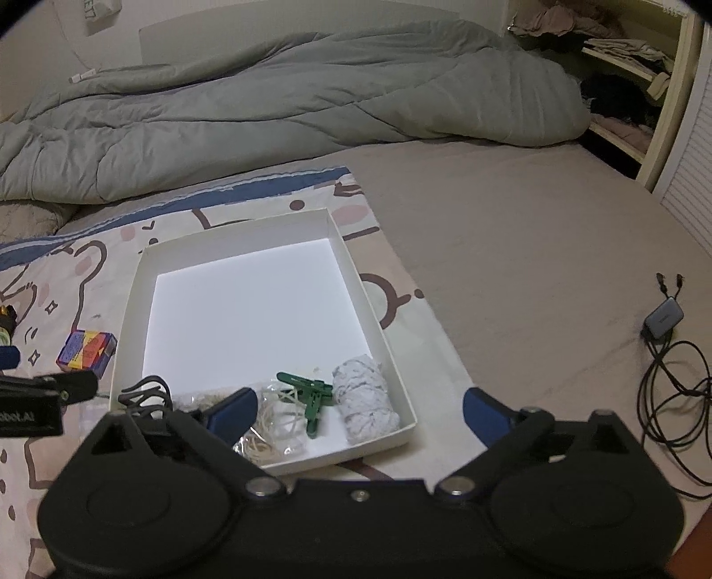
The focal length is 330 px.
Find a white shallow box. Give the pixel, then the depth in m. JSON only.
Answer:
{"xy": [134, 294], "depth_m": 0.342}

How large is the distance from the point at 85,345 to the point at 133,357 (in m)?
0.102

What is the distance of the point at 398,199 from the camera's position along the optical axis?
567 mm

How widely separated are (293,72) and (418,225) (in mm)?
539

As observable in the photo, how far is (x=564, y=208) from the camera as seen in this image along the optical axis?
58.3cm

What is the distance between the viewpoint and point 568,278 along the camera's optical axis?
0.449m

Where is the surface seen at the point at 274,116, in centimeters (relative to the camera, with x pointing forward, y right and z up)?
(61.9, -19.2, 41.9)

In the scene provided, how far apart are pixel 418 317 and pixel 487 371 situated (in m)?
0.099

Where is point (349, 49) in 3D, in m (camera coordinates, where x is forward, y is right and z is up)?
(0.751, -0.039, 0.761)

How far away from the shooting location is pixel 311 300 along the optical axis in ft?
1.298

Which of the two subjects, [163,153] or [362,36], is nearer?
[163,153]

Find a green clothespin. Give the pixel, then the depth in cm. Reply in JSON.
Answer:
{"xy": [312, 397], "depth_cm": 29.1}

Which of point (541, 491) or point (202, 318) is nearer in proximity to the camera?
point (541, 491)

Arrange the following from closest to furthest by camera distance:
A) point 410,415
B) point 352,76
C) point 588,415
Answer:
1. point 410,415
2. point 588,415
3. point 352,76

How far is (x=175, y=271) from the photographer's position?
424 mm

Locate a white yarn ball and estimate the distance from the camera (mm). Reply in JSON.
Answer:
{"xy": [365, 401], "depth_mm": 267}

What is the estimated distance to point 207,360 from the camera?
13.10 inches

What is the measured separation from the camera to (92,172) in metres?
0.509

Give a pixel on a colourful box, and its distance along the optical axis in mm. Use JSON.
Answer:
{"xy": [85, 350], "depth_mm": 312}

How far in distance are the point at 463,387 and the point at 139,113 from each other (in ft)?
2.954

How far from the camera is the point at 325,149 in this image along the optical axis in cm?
68.0
